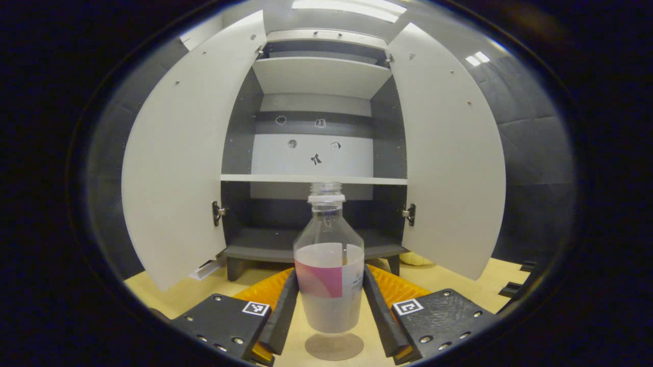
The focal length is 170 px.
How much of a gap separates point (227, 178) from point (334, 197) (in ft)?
1.015

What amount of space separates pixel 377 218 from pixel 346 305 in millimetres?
471

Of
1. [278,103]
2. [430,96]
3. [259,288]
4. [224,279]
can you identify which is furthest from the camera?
[278,103]

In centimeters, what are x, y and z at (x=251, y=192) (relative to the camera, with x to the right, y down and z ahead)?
(-26.9, 2.6, 53.9)

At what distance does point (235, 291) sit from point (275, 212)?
0.336 m

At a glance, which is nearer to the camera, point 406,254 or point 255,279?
point 255,279

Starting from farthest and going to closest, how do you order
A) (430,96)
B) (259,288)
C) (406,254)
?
(406,254)
(430,96)
(259,288)

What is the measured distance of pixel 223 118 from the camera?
0.312 metres

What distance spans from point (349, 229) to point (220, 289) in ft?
1.458

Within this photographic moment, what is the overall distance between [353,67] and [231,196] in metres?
0.620

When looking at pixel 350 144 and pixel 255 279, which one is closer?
pixel 255 279

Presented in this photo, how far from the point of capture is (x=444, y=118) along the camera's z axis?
24.2 centimetres

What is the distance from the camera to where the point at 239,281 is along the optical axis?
1.130 ft

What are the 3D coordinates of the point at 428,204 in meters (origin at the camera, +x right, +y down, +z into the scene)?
(0.221, 0.045, 0.306)

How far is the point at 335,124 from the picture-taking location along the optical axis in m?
0.632

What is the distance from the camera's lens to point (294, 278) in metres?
0.118

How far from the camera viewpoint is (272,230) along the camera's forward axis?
0.502 m

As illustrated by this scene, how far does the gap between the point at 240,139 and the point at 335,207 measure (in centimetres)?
47.1

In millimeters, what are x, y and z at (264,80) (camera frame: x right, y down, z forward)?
(-250, -476, 481)

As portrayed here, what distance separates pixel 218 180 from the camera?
0.327 meters

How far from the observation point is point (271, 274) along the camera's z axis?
1.366 ft

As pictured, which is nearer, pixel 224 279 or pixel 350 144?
pixel 224 279

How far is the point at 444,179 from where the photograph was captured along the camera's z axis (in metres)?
0.262
